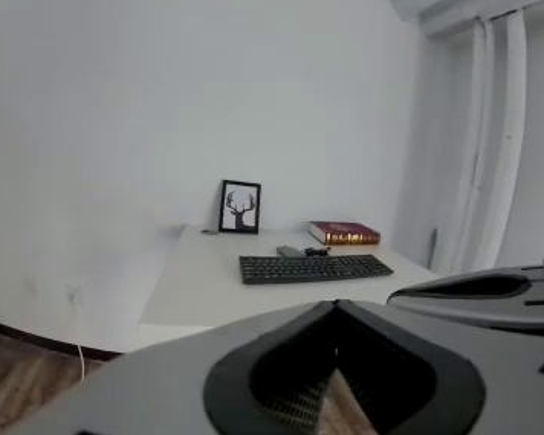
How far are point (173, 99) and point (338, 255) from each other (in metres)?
0.82

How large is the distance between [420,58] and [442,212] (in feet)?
3.06

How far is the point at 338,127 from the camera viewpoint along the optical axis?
94.6 cm

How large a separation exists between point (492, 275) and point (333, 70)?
3.416 feet

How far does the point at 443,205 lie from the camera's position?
43.98 inches

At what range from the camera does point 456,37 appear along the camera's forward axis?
834 millimetres

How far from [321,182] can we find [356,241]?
0.30 metres

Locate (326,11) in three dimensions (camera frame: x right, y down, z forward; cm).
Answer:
(19.9, -93.8, 78.5)

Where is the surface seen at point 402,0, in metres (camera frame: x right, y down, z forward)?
(0.620, -1.131, 0.750)

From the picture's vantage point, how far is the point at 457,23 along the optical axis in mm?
680

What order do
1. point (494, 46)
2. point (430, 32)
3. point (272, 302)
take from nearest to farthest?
1. point (272, 302)
2. point (494, 46)
3. point (430, 32)

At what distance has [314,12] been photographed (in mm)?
781

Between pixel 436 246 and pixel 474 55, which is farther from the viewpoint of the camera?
pixel 436 246

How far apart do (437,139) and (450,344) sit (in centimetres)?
143.3

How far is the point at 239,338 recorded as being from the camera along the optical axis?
86 millimetres

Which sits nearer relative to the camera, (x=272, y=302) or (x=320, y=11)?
(x=272, y=302)

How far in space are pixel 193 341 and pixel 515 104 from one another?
118.4 centimetres

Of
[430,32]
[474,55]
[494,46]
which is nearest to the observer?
[494,46]

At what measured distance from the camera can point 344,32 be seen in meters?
0.83

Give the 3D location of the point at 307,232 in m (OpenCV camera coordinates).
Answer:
(0.156, 0.069, 1.017)

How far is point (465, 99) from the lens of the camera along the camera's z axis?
901mm

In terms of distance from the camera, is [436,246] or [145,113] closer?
[145,113]

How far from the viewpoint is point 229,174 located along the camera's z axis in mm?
918
